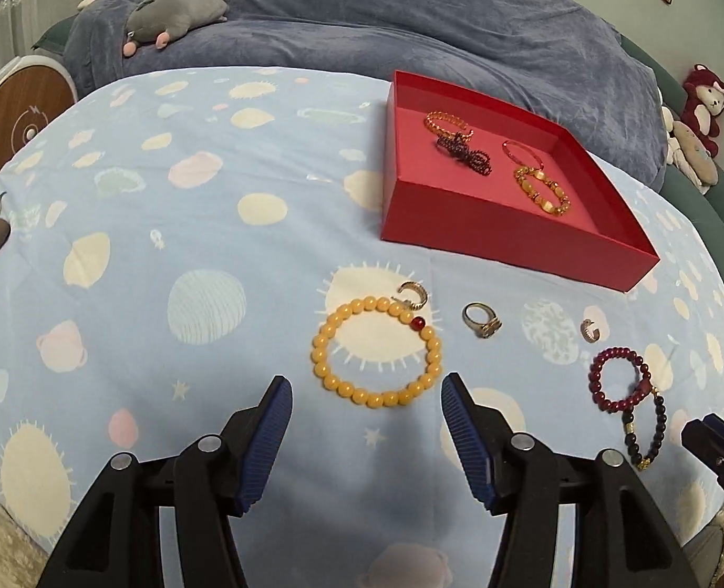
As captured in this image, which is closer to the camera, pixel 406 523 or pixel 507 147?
pixel 406 523

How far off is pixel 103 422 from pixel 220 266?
0.111 m

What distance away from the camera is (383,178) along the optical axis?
249 millimetres

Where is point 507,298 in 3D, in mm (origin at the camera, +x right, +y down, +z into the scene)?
(96, 3, 198)

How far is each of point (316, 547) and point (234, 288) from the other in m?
0.137

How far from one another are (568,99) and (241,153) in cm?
114.8

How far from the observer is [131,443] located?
0.367 feet

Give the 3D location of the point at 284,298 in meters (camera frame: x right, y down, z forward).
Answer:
(-0.042, 0.003, 0.171)

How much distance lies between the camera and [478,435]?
0.081m

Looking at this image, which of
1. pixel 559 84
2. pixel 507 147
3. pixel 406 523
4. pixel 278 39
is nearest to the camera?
pixel 406 523

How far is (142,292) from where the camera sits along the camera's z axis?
0.156 meters

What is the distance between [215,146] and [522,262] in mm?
272

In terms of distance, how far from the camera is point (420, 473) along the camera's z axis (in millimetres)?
130

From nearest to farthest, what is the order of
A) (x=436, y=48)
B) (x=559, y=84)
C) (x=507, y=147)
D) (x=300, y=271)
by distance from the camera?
1. (x=300, y=271)
2. (x=507, y=147)
3. (x=436, y=48)
4. (x=559, y=84)

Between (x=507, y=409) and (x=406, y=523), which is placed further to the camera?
(x=507, y=409)

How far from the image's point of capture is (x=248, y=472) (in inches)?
2.75

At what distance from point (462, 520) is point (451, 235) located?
0.164m

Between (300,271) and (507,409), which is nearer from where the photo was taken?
(507,409)

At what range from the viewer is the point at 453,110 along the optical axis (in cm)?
33.7

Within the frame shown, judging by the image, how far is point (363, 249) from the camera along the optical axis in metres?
0.201

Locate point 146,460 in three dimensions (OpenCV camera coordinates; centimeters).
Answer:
(-9.9, 7.6, 10.9)

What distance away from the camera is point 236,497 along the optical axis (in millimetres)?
61

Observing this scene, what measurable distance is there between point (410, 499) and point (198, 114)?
15.26 inches
